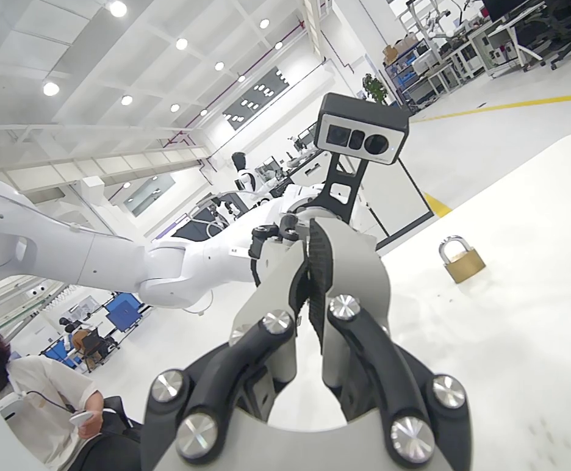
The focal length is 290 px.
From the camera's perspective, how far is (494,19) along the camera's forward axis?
150.42 inches

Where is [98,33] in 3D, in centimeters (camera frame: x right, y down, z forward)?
(-234.6, -254.7, 354.3)

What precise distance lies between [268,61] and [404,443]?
7.47m

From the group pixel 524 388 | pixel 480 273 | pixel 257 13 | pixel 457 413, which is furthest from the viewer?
pixel 257 13

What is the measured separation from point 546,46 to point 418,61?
2.35 meters

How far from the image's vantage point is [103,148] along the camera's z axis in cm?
558.9

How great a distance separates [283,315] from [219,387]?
27 millimetres

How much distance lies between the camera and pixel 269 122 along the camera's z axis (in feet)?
20.62

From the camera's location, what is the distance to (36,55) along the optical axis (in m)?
3.25

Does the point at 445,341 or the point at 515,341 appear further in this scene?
the point at 445,341

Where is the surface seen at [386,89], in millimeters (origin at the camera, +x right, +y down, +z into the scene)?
(2203, -3146, 6123)

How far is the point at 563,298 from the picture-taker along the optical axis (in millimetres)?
257

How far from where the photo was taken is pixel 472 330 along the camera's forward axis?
11.87 inches

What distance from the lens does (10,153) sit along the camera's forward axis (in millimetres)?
4070

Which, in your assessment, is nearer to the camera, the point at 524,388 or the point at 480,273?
the point at 524,388

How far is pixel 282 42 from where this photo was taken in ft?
20.96

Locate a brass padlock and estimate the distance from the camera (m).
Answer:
[462,262], 0.374 m
